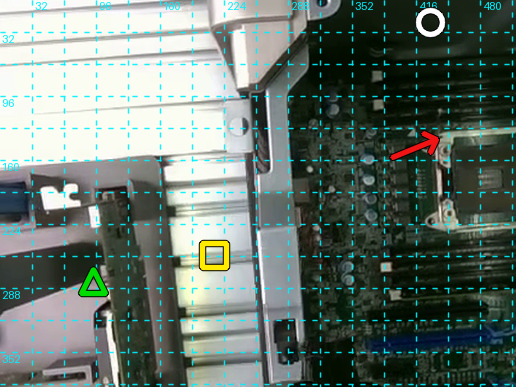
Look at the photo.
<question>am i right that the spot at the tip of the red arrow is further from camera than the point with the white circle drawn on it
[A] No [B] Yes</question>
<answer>[B] Yes</answer>
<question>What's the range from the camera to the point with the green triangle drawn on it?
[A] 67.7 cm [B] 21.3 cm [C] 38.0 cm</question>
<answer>[C] 38.0 cm</answer>
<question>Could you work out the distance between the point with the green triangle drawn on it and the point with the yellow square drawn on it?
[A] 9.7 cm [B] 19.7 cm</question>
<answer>[A] 9.7 cm</answer>
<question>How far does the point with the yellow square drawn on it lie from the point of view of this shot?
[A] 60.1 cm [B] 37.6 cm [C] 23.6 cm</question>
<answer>[B] 37.6 cm</answer>
